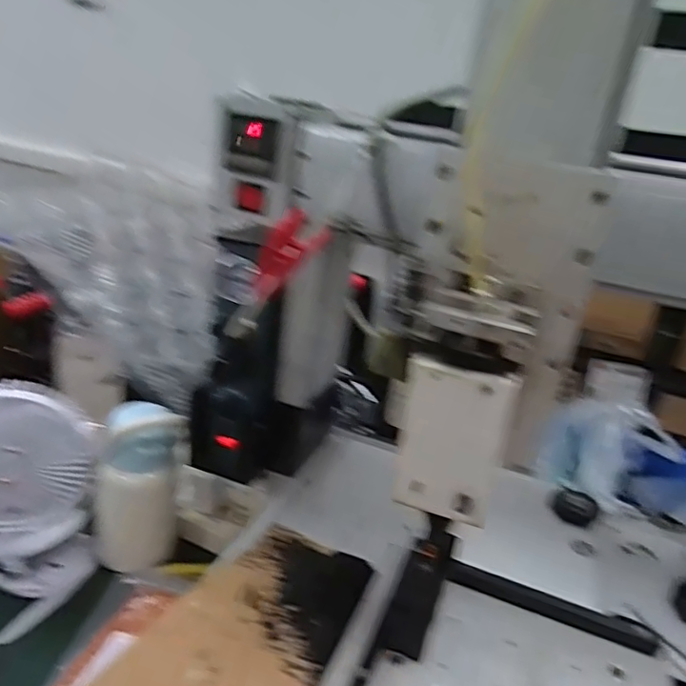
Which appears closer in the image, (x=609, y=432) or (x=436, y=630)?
(x=436, y=630)

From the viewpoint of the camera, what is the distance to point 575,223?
0.353 m

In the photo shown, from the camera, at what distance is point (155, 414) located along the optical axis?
615mm

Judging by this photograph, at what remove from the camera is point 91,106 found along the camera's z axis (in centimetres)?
141.8

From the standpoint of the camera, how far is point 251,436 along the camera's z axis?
1.869 feet

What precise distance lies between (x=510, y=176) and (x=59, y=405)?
0.477m

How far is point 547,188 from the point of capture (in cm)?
35.7

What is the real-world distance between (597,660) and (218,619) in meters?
0.254

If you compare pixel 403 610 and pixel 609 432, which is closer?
pixel 403 610

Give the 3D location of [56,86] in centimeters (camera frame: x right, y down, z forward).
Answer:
(-66.1, -59.3, 135.4)

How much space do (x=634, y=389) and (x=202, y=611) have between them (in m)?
0.708

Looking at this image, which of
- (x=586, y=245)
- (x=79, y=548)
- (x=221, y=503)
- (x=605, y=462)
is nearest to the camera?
(x=586, y=245)

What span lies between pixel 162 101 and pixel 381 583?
56.22 inches

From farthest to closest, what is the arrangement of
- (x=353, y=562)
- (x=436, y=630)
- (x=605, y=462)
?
(x=605, y=462), (x=353, y=562), (x=436, y=630)

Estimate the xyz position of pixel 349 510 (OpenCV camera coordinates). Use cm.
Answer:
(0.6, 16.7, 58.4)

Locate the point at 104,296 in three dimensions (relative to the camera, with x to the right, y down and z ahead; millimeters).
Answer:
(-283, -55, 695)

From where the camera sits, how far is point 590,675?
372 mm

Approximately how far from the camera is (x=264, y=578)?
17.99 inches

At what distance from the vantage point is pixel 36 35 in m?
1.294

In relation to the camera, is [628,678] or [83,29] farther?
[83,29]

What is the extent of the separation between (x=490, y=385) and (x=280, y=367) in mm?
287

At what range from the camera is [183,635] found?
386mm

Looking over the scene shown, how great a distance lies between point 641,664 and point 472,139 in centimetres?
35.9
